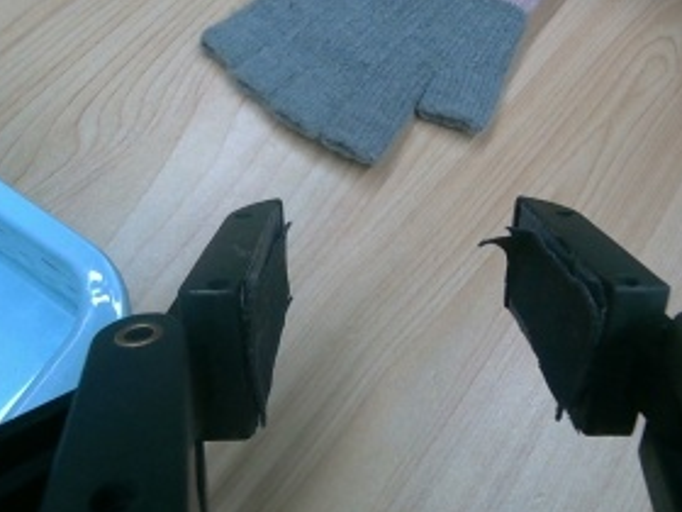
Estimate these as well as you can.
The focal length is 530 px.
Out of the point at (278,398) and the point at (517,186), the one further from the camera is the point at (517,186).
The real-world distance between the point at (25,59) and the point at (517,186) is approximately 20.1 centimeters.
Looking through the camera, the point at (371,57) is about 21.5 centimeters away.
Relative to the camera, the point at (422,157) sits at a depth of 20.8 centimeters.
The estimated depth of the point at (398,76) from the camera is 21.3 centimeters.
